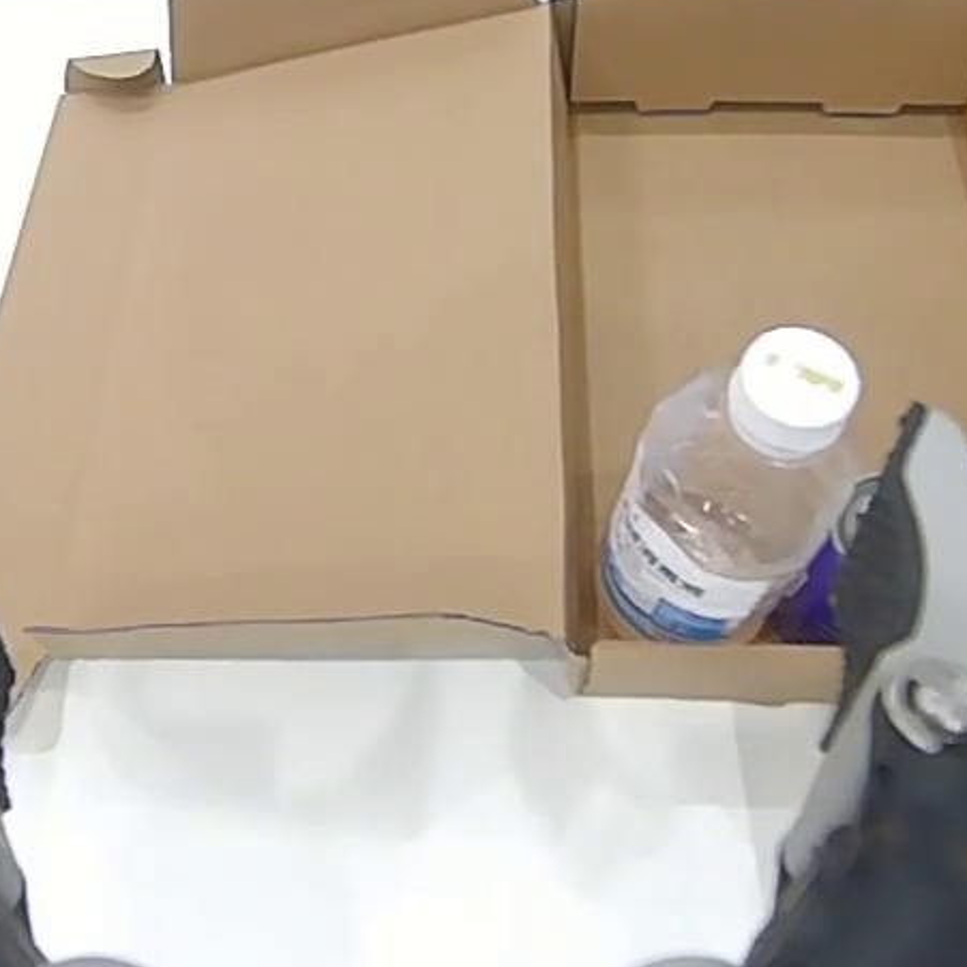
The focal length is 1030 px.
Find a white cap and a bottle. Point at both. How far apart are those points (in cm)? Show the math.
White cap: pixel (798, 387), depth ≈ 26.1 cm
Bottle: pixel (740, 472), depth ≈ 28.4 cm
Offset across the image ≈ 2.5 cm
Depth offset = 28.4 − 26.1 = 2.3 cm
Straight-line distance = √(offset across the image² + depth offset²) = √(2.5² + 2.3²) = 3.4 cm
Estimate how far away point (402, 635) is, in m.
0.36
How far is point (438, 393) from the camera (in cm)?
40.8
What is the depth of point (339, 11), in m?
0.51
